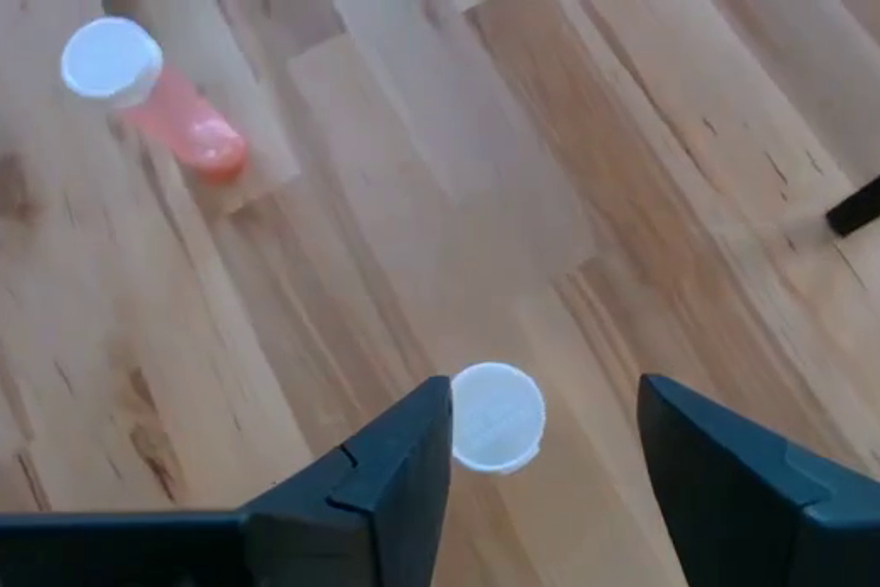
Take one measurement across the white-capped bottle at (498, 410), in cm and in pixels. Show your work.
Physical span ≈ 2.6 cm
Endpoints: (498, 362), (498, 473)
Span in pixels = 473 - 362 = 111 px
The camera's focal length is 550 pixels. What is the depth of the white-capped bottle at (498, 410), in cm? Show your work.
Distance = focal length × physical span / span in pixels = 550 × 2.6 / 111 = 12.9 cm
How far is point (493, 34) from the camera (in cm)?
22.1
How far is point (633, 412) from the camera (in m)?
0.193
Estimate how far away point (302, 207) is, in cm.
21.0
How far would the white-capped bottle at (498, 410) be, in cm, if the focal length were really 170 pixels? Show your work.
Distance = focal length × physical span / span in pixels = 170 × 2.6 / 111 = 4.0 cm
